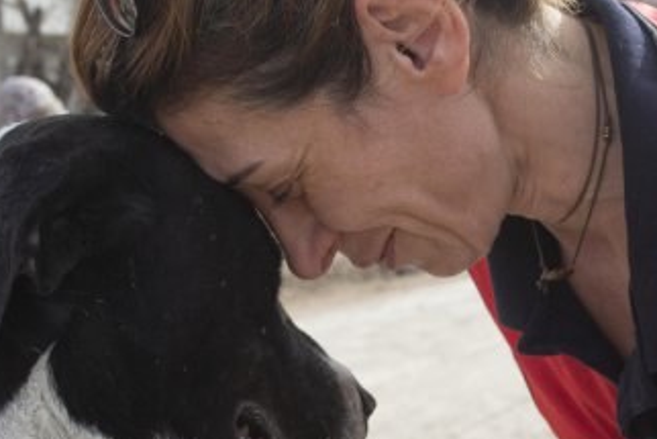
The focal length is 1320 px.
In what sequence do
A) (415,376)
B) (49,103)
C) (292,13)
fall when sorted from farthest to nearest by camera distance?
1. (415,376)
2. (49,103)
3. (292,13)

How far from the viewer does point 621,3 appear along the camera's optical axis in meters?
2.07

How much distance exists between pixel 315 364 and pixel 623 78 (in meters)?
0.81

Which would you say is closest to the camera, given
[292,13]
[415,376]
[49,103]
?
[292,13]

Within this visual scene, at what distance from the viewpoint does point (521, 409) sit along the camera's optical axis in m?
7.57

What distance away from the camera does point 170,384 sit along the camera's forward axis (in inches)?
82.4

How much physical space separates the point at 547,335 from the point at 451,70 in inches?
21.6

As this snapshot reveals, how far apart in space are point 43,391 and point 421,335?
875 centimetres

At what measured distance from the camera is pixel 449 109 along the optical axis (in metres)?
1.94

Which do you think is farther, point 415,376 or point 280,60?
point 415,376

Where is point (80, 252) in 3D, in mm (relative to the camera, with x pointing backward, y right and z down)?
(-2059, -381, 52)

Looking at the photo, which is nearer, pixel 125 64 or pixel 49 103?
pixel 125 64

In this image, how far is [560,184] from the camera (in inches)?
81.2

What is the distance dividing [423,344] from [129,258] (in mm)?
8246

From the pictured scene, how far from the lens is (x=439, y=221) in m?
2.01

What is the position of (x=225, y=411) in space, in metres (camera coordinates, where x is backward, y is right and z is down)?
(-2.19, -0.17, 0.32)

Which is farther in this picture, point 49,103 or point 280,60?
point 49,103

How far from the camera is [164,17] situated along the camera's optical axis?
195 cm

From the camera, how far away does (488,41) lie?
196 cm

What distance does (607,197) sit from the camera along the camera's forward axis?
82.6 inches

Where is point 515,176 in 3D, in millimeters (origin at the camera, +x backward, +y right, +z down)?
(-2042, 290, -66)

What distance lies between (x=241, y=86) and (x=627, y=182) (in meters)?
0.57

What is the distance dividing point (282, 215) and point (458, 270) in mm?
299
